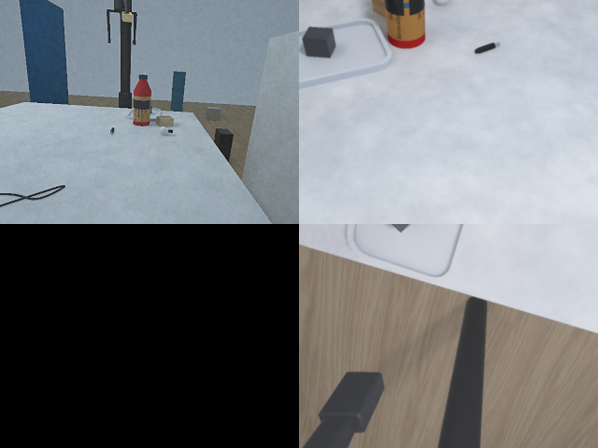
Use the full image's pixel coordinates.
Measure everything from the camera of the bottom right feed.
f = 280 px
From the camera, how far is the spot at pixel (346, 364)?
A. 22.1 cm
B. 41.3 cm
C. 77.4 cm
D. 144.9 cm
D.
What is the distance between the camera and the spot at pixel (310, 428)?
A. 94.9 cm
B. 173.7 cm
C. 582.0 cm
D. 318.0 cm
B.
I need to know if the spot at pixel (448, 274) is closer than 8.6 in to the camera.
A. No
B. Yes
A.
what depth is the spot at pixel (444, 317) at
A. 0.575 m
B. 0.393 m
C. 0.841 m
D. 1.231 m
D.
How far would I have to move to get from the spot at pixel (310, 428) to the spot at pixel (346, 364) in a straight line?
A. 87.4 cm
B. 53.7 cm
B.
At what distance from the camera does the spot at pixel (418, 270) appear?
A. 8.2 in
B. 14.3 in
B.
